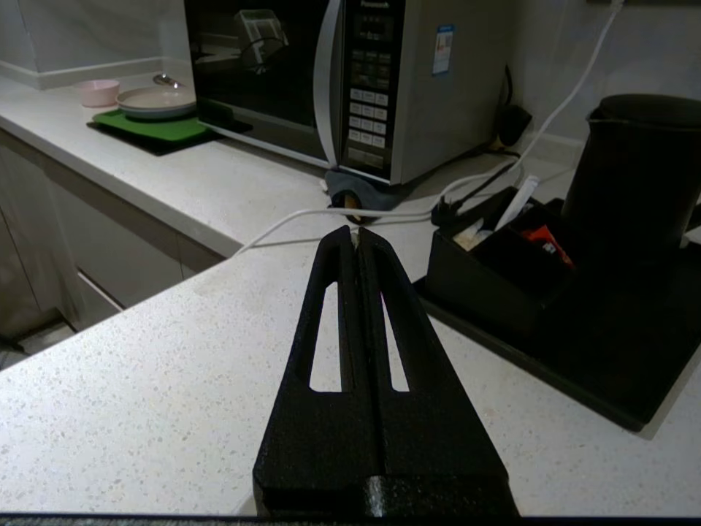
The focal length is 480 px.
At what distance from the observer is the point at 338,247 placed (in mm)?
119

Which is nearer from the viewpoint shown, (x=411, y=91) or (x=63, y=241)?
(x=411, y=91)

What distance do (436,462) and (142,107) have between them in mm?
1067

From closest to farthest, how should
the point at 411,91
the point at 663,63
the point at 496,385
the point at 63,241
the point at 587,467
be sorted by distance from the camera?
the point at 587,467
the point at 496,385
the point at 411,91
the point at 663,63
the point at 63,241

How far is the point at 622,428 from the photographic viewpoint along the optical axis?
39.6 cm

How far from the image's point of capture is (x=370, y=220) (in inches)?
26.55

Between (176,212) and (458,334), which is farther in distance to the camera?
(176,212)

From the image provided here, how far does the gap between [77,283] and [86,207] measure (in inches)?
15.52

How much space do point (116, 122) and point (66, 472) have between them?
83.5cm

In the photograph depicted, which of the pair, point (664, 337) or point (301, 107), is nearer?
point (664, 337)

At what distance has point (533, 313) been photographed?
0.425 m

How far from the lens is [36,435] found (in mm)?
352

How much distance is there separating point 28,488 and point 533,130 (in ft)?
2.945

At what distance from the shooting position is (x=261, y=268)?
56.7 cm

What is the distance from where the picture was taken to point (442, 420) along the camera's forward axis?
77 millimetres

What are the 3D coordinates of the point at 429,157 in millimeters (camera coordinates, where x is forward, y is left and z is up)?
(759, -123, 164)

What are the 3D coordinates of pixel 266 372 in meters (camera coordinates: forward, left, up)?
(0.425, 0.076, -0.099)

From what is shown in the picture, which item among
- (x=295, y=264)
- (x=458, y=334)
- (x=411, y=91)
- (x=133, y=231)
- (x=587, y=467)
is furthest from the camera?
(x=133, y=231)

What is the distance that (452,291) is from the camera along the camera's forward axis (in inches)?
18.76

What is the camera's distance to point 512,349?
1.452 ft

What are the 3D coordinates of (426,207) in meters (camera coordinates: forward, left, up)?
(0.715, -0.112, 0.082)

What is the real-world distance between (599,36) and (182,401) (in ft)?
2.630

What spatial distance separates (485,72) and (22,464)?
0.809m
